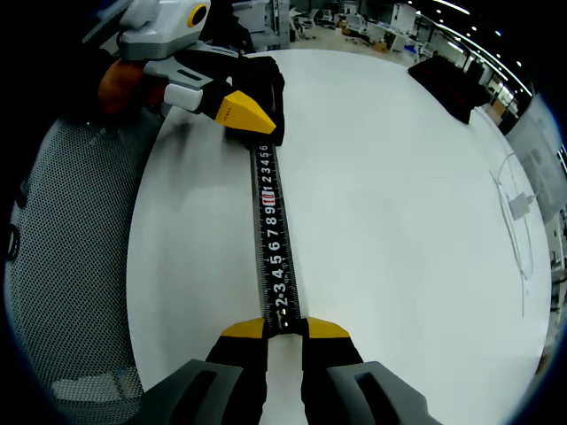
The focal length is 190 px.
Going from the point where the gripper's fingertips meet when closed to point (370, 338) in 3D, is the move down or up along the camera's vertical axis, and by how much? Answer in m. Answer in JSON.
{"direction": "down", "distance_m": 0.027}

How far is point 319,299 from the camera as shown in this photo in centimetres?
13.0

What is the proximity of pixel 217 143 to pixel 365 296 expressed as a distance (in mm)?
211

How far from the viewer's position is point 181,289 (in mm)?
133

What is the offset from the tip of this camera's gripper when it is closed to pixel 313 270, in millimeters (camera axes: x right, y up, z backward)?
(17, 27, -13)

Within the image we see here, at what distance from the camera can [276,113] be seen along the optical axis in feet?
0.506

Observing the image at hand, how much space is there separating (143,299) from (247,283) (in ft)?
0.353

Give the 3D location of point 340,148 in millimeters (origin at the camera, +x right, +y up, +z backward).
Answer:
(59, 82, -181)

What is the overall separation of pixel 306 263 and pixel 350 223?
0.050m

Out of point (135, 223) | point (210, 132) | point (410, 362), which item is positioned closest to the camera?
point (410, 362)

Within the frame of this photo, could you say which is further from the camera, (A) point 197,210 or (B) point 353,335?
(A) point 197,210

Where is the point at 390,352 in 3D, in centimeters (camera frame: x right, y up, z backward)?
(8.7, -10.5, -11.0)

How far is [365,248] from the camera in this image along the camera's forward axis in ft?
0.469

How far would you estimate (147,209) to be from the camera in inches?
6.36

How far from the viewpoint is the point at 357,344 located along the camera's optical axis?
0.116 meters

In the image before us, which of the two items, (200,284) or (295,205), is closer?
(200,284)

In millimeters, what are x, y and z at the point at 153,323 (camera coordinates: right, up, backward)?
(-118, -88, -120)

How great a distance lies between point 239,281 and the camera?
0.447ft

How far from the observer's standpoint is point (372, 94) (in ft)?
0.753

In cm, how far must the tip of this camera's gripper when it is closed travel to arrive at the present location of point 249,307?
3.1

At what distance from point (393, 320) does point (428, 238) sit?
86 millimetres

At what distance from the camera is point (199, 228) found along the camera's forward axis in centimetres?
15.2

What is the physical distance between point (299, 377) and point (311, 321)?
0.062 meters

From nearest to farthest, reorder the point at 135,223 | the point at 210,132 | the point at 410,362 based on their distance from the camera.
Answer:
the point at 410,362, the point at 135,223, the point at 210,132

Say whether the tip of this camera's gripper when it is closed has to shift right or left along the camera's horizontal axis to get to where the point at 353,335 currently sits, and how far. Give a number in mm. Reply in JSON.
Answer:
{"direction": "right", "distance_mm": 48}

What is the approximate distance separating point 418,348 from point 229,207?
8.49 inches

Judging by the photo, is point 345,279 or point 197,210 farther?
point 197,210
